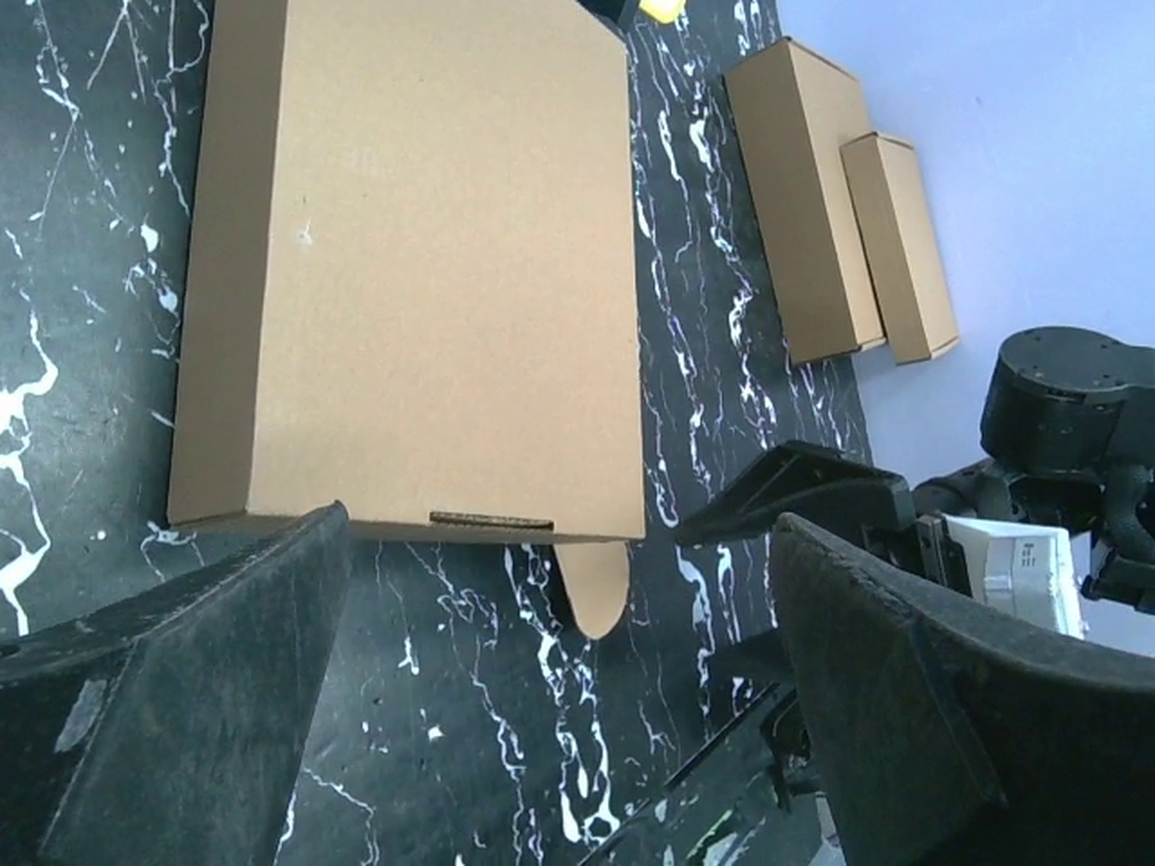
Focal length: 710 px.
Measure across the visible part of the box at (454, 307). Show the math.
Physical size ≈ 19.0 cm
Endpoints: (187, 286), (638, 323)
Size in the image = √((638 − 187)² + (323 − 286)²) = 453 px
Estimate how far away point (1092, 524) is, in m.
0.350
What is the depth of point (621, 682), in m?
0.387
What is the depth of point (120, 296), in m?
0.231
